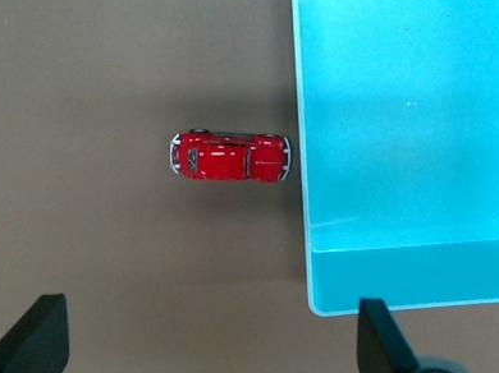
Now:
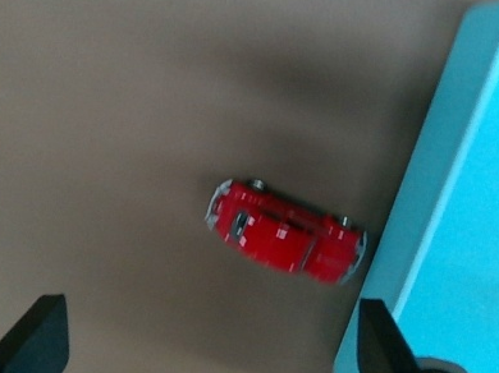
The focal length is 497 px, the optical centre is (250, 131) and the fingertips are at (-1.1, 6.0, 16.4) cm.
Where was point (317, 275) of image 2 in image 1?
[262, 178]
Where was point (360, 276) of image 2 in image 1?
[297, 174]
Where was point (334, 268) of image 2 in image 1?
[272, 169]
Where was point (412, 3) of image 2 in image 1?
out of view
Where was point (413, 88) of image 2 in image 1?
[278, 24]
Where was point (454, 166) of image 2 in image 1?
[297, 69]
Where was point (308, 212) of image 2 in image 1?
[240, 136]
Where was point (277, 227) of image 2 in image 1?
[217, 148]
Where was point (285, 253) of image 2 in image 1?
[232, 167]
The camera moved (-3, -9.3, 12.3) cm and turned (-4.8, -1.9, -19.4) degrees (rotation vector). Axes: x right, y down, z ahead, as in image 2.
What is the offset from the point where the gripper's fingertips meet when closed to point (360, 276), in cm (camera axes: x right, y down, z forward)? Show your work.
Same point in image 1: (297, 174)
Lens distortion: small
Corrected for the turn = (297, 174) rotated by (4.8, 1.9, 19.4) degrees = (303, 149)
Shift in y = 149 − 276 = -127 px
Pixels from centre = 149 − 131 = 18 px
Depth = (focal length × move down − pixels from centre × move ahead) ÷ shift = (497 × (-9.3) − 18 × 12.3) ÷ (-127) = (-4622.1 − 221.4) ÷ (-127) = -4843.5 ÷ (-127) = 38.1 cm
Right of the camera = (x − centre x) × depth ÷ focal length = (360 − 250) × 38.1 ÷ 497 = 8.4 cm
Down from the camera = (y − centre y) × depth ÷ focal length = (276 − 131) × 38.1 ÷ 497 = 11.1 cm
From the fingertips = (right, down, depth) − fingertips = (8.4, 11.1, 38.1) − (-1.1, 6.0, 16.4) = (9.5, 5.1, 21.7) cm
Is that point where the fingertips would close? no
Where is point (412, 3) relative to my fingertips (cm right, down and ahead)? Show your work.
Same point in image 1: out of view, so can't triangulate
Depth by eye ≈ 31.9 cm
Right of the camera = (x − centre x) × depth ÷ focal length = (412 − 250) × 31.9 ÷ 497 = 10.4 cm
Down from the camera = (y − centre y) × depth ÷ focal length = (3 − 131) × 31.9 ÷ 497 = -8.2 cm
From the fingertips = (right, down, depth) − fingertips = (10.4, -8.2, 31.9) − (-1.1, 6.0, 16.4) = (11.5, -14.2, 15.5) cm
Is that point where the fingertips would close? no
